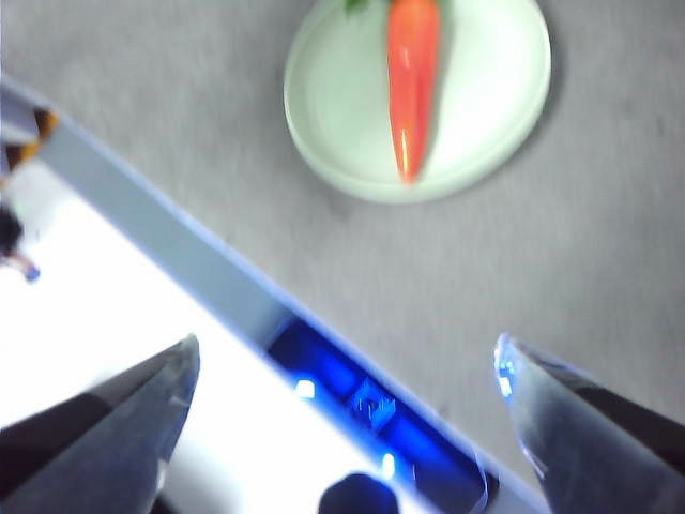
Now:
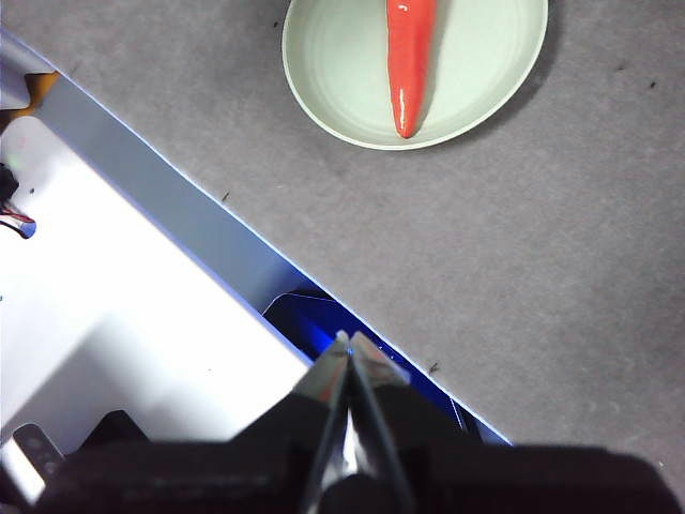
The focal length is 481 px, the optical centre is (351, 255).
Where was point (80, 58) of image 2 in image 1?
[84, 105]
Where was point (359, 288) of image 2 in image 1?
[366, 332]
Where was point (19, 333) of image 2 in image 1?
[22, 381]
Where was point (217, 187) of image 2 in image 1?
[222, 229]
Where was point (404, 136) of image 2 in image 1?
[406, 179]
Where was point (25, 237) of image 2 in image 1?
[28, 283]
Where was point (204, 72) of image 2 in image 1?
[208, 117]
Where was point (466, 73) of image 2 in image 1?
[466, 115]
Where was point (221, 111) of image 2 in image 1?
[224, 156]
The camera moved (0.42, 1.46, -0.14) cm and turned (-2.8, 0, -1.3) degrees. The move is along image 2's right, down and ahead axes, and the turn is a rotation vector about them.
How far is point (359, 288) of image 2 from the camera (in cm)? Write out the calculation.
Match in image 1: (366, 332)
Lens distortion: small
With the camera's turn undone = (366, 332) rotated by (2.8, 0, 1.3) degrees = (364, 308)
Disparity in y = 308 - 288 = 20 px
Pixels from centre = 308 - 255 = 53 px
Depth = (focal length × move down - pixels from centre × move ahead) / disparity = (481 × 1.46 - 53 × (-0.14)) / 20 = (702.26 - (-7.42)) / 20 = 709.68 / 20 = 35.5 cm
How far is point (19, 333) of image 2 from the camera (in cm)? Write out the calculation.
Match in image 1: (22, 381)
Lens distortion: small
With the camera's turn undone = (22, 381) rotated by (2.8, 0, 1.3) degrees = (23, 349)
Disparity in y = 349 - 333 = 16 px
Pixels from centre = 349 - 255 = 94 px
Depth = (focal length × move down - pixels from centre × move ahead) / disparity = (481 × 1.46 - 94 × (-0.14)) / 16 = (702.26 - (-13.16)) / 16 = 715.42 / 16 = 44.7 cm
